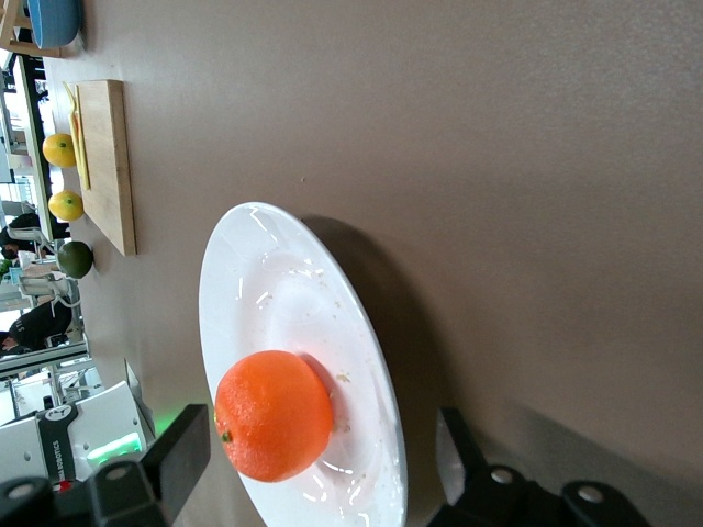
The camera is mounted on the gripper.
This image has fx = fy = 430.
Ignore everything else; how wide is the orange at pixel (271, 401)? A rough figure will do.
approximately 6 cm
